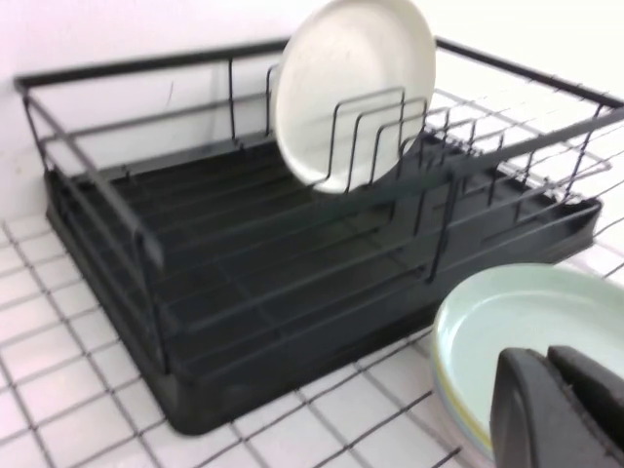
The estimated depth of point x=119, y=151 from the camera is 55.1 cm.
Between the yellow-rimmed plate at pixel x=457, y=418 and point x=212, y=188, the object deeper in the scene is point x=212, y=188.
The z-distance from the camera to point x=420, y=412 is 37.0 cm.
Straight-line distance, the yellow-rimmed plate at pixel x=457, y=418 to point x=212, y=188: 33.3 cm.
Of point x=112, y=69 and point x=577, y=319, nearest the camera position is point x=577, y=319.
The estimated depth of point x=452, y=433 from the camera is 33.6 cm.
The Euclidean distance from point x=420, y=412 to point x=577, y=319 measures 14.0 cm.
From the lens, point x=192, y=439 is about 34.6 cm away.
